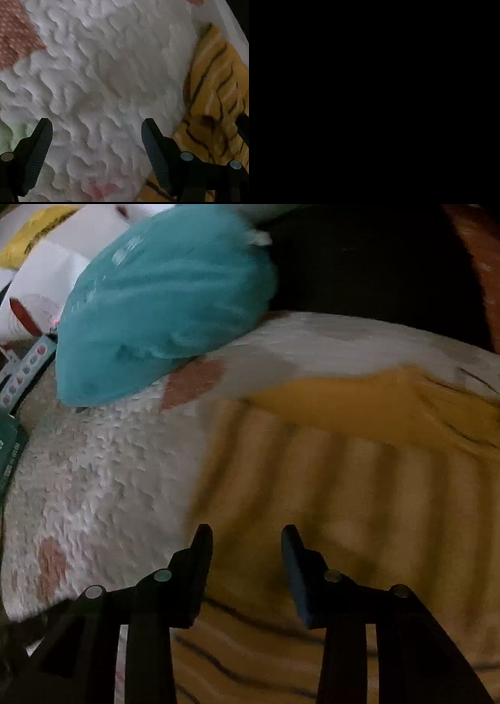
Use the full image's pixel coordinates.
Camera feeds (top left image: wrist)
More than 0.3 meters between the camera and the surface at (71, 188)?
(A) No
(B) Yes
(A) No
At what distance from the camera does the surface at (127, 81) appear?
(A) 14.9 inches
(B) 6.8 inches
(B) 6.8 inches
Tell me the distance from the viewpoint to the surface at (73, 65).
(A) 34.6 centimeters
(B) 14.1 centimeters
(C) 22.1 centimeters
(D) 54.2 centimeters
(B) 14.1 centimeters
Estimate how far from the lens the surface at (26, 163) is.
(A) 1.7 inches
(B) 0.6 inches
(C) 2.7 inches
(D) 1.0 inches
(C) 2.7 inches
